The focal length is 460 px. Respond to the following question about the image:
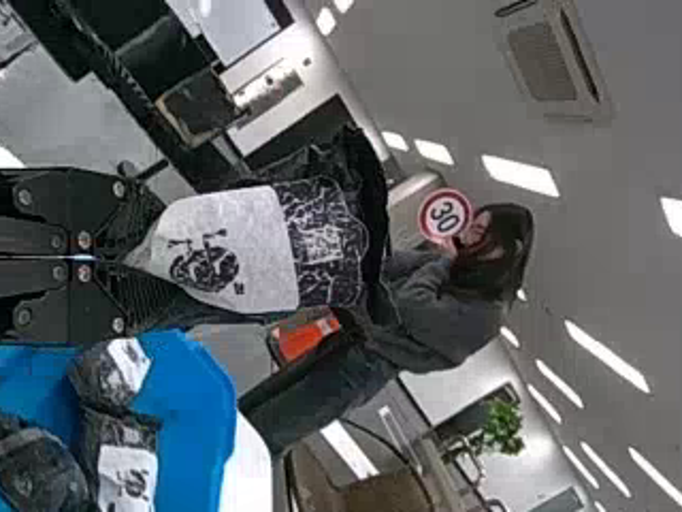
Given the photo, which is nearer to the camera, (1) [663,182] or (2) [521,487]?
(1) [663,182]

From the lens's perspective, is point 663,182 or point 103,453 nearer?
point 103,453

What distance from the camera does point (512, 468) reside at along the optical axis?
752.3cm

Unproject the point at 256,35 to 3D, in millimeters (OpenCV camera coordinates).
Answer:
(-1191, -3111, 6427)

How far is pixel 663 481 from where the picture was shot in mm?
5470

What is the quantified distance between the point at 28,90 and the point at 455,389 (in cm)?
719.9

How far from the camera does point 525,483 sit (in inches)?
293.73

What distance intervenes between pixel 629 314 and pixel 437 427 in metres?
4.542

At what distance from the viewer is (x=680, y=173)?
260.3 cm

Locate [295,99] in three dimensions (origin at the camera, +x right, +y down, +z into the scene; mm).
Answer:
(-690, -2337, 6850)

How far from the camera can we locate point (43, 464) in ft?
0.899

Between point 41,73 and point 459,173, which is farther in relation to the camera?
point 459,173

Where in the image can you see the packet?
[325, 242]

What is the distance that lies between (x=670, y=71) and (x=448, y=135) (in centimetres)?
287.9

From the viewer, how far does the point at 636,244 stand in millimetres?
3344

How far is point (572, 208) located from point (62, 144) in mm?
3712

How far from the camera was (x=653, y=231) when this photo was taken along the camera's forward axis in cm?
312.1

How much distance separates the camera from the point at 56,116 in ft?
9.283
